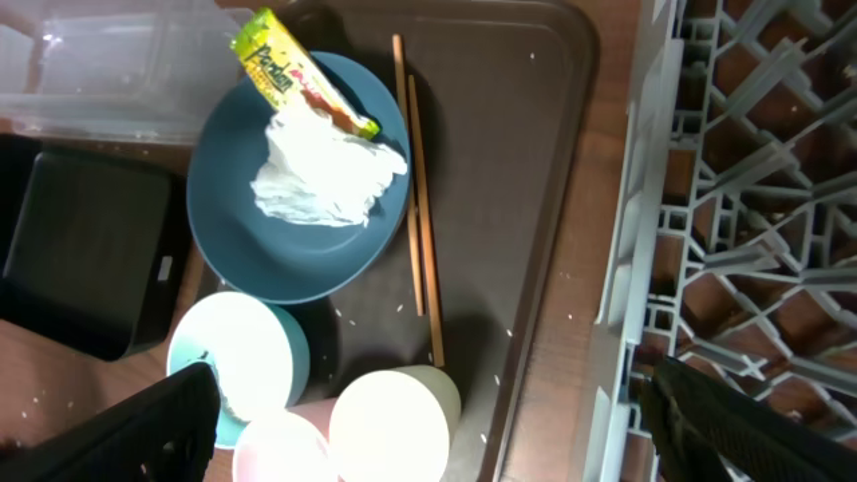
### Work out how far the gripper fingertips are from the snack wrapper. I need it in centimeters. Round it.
32cm

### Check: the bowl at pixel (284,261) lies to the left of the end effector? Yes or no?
yes

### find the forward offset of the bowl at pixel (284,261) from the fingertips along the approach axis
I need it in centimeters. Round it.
26cm

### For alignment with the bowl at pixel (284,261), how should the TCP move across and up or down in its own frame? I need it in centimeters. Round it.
12cm left, 10cm down

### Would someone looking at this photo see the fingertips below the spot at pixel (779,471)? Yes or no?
no

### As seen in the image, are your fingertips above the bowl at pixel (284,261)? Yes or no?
no

